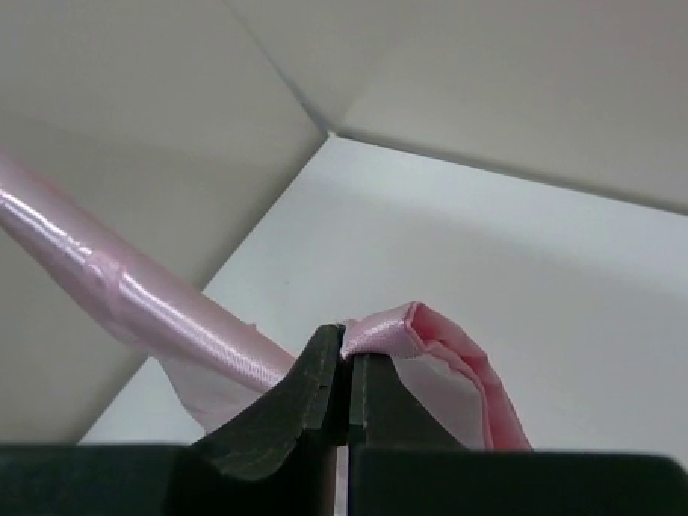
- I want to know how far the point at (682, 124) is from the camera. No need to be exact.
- I'd say 55cm.
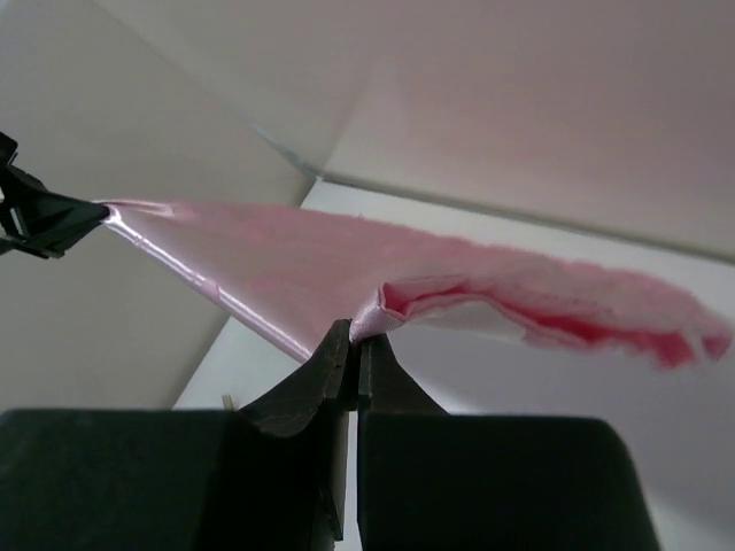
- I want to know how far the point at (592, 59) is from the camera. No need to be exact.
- I'd say 29cm.
